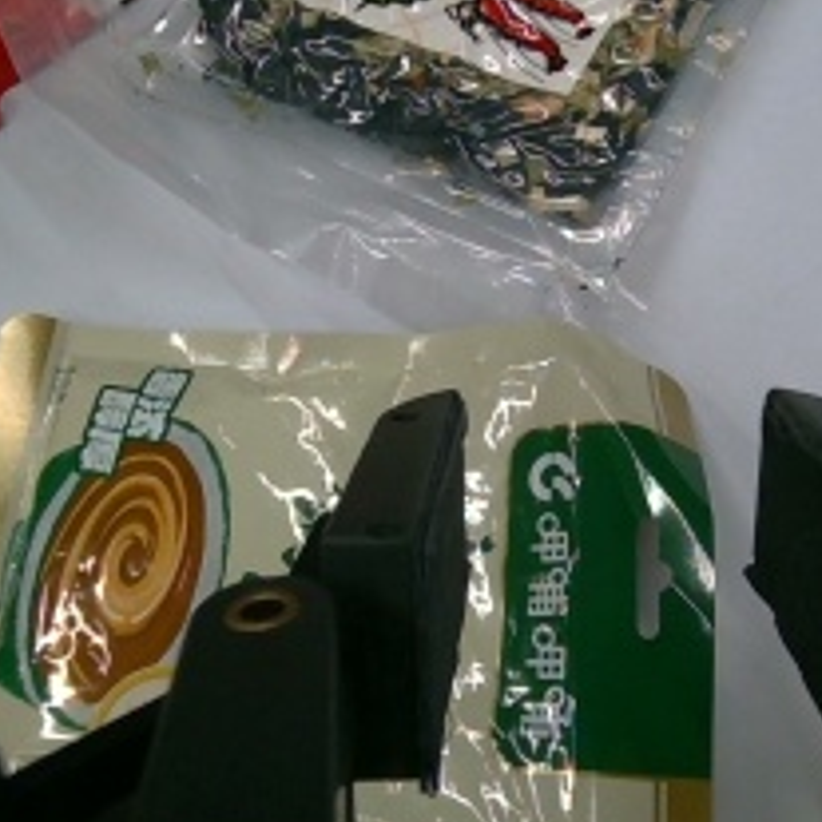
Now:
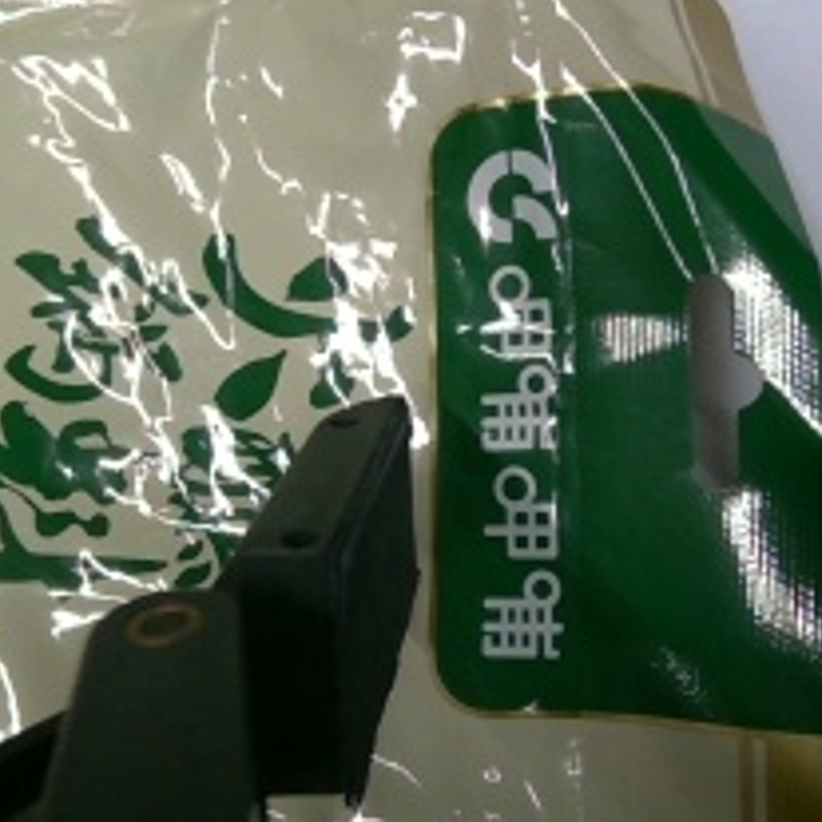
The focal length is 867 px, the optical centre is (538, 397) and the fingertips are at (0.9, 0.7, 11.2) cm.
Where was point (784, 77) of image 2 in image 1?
[714, 427]
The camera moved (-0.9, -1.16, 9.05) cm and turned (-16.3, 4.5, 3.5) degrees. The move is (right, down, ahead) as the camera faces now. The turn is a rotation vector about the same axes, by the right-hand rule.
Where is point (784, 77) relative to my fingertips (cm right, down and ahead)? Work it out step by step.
Match in image 1: (714, 427)
Lens distortion: small
Without the rotation = (714, 427) rotated by (16.3, -4.5, -3.5) degrees = (642, 168)
Disparity in x = 642 − 784 = -142 px
Pixels from centre = 642 − 538 = 104 px
Depth = (focal length × move right − pixels from centre × move ahead) / disparity = (867 × (-0.9) − 104 × 9.05) / (-142) = (-780.3 − 941.2) / (-142) = -1721.5 / (-142) = 12.1 cm
Right of the camera = (x − centre x) × depth / focal length = (784 − 538) × 12.1 / 867 = 3.4 cm
Down from the camera = (y − centre y) × depth / focal length = (77 − 397) × 12.1 / 867 = -4.5 cm
From the fingertips = (right, down, depth) − fingertips = (3.4, -4.5, 12.1) − (0.9, 0.7, 11.2) = (2.5, -5.2, 0.9) cm
Between the fingers? no
